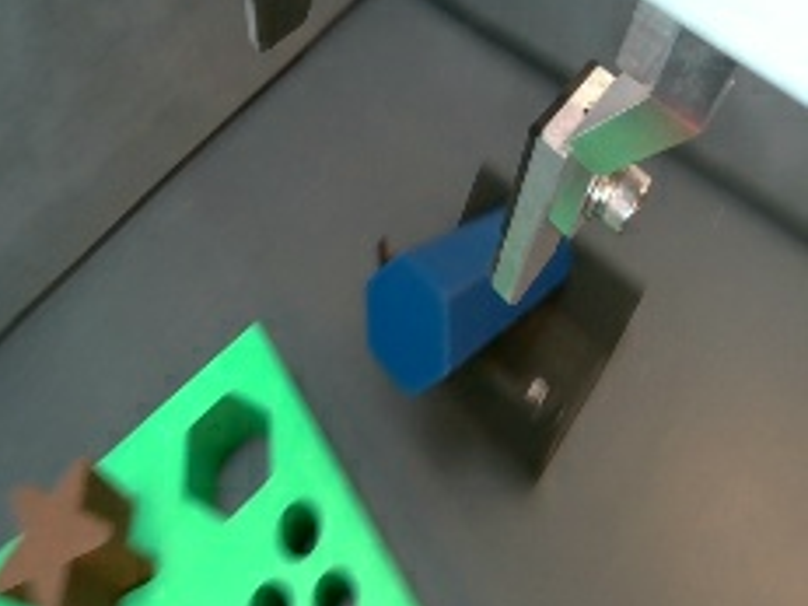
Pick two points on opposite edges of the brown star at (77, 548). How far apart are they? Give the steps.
Actual span ≈ 6.3 cm
Edge pixels: (14, 511), (137, 585)
Apparent span = √((137 − 14)² + (585 − 511)²) = 144 px
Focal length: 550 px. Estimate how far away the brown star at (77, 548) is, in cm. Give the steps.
Depth = focal length × actual span ÷ apparent span = 550 × 6.3 ÷ 144 = 24.1 cm
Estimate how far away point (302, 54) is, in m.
0.512
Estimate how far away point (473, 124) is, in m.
0.449
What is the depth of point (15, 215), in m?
0.409
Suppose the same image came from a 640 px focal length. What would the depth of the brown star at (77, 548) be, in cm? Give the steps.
Depth = focal length × actual span ÷ apparent span = 640 × 6.3 ÷ 144 = 28.0 cm
